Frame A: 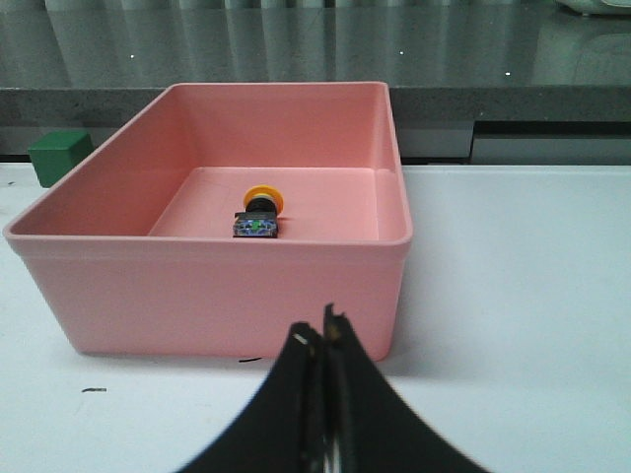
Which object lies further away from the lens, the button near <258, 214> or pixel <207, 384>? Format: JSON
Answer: {"value": "button near <258, 214>"}
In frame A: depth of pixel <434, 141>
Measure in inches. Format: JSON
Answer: {"value_in": 22.9}
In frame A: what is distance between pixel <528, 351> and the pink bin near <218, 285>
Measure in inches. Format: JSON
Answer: {"value_in": 8.3}
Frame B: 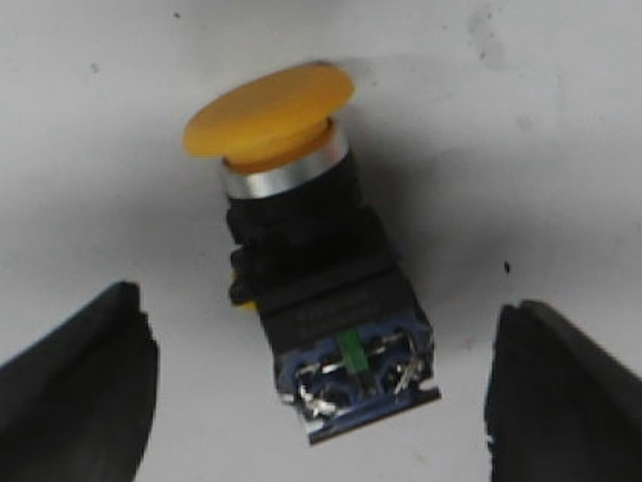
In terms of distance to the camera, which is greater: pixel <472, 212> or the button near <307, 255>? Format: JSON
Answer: {"value": "pixel <472, 212>"}
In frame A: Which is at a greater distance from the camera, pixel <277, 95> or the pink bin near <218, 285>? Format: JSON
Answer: {"value": "pixel <277, 95>"}
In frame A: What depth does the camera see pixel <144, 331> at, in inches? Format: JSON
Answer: {"value_in": 12.5}
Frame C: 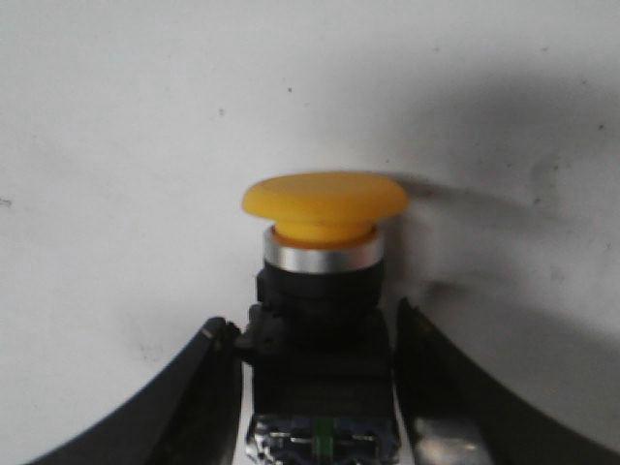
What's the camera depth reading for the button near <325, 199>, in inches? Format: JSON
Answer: {"value_in": 3.9}
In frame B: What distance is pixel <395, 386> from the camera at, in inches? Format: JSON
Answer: {"value_in": 6.7}
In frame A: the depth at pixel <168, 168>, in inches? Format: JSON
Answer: {"value_in": 20.1}
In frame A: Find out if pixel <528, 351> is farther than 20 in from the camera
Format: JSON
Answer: {"value": false}
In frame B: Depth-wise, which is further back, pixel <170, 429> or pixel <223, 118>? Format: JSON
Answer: {"value": "pixel <170, 429>"}
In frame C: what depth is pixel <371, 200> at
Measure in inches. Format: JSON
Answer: {"value_in": 4.0}
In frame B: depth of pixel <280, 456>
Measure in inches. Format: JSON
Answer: {"value_in": 8.0}
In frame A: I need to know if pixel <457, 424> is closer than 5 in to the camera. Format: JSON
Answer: {"value": false}
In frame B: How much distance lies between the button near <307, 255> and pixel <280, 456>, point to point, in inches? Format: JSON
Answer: {"value_in": 2.8}
